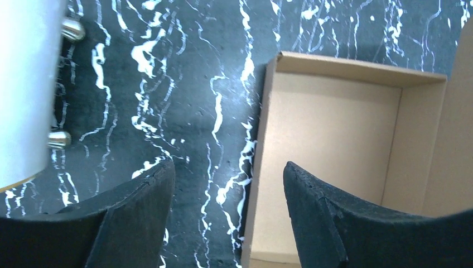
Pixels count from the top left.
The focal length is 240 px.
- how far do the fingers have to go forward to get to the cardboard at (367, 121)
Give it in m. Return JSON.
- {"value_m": 0.132}
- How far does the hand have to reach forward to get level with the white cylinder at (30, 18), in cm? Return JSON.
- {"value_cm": 9.0}
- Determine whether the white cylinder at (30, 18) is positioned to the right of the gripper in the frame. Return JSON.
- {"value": false}
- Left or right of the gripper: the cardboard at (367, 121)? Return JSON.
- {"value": "right"}
